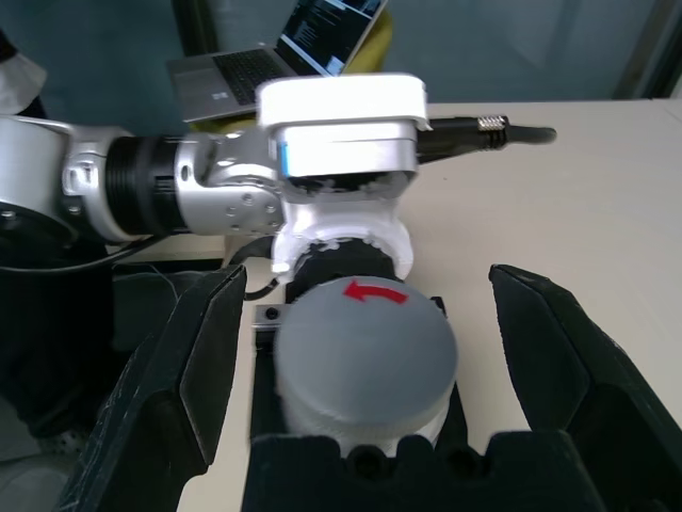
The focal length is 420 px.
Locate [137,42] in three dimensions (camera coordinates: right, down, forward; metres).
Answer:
(-0.446, -0.489, 0.945)

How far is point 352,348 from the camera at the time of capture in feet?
0.366

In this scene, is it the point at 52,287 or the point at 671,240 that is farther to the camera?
the point at 52,287

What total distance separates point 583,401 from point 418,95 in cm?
10.9

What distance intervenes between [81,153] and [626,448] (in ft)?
0.852

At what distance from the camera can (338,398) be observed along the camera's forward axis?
0.107 meters

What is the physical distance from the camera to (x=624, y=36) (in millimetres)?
1039

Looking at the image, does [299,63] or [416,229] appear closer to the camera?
[416,229]

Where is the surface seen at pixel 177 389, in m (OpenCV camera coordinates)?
(-0.029, 0.025, 0.077)

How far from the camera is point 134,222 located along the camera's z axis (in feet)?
0.788

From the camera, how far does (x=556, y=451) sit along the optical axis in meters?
0.059

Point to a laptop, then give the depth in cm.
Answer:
[310, 42], 67.8 cm

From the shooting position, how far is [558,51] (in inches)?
40.53

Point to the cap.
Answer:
(367,347)

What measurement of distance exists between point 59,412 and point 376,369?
1.012 metres

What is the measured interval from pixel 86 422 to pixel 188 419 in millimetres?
1067

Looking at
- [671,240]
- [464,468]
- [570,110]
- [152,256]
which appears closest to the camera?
[464,468]

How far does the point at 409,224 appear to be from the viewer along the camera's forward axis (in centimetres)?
42.5

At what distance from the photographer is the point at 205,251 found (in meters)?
1.221
